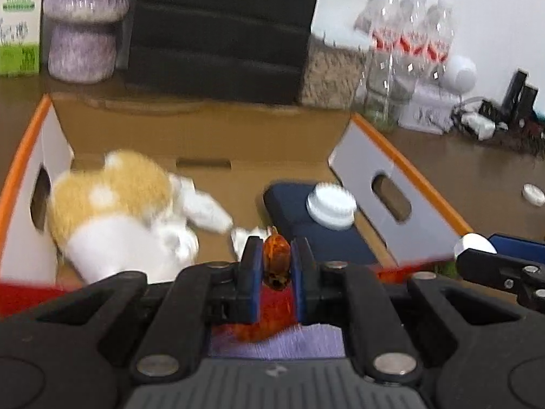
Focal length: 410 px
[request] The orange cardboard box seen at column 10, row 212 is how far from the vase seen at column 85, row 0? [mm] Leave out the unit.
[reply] 379
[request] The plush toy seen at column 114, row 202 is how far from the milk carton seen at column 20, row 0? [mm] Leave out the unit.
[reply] 424
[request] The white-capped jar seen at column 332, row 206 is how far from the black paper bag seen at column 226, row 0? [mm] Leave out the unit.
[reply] 348
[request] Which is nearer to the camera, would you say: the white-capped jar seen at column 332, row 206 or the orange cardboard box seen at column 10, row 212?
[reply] orange cardboard box
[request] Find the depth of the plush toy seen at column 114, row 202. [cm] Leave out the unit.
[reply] 25.7
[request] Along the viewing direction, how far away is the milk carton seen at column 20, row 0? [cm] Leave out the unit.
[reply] 47.5
